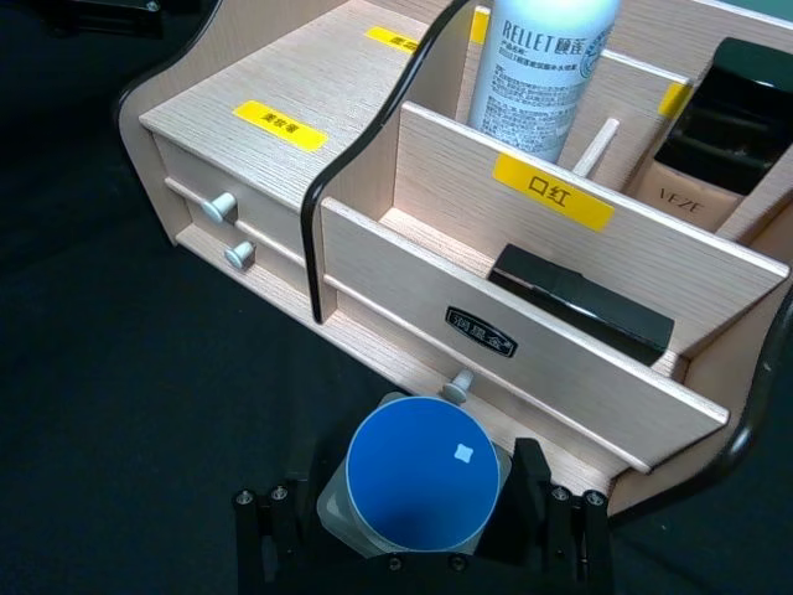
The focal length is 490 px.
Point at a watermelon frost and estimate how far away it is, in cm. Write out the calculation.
Position in the image: (420, 474)
Edge pixels: (345, 475), (499, 475)
Apparent size = 499 - 345 = 154 px
Physical size: about 5.3 cm
Distance from the camera = focal length * physical size / apparent size = 490 * 5.3 / 154 = 16.9 cm
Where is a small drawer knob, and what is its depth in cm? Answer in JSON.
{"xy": [461, 383], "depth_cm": 22.2}
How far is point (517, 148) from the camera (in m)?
0.200
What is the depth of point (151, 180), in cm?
25.2
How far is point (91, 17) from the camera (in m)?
0.233
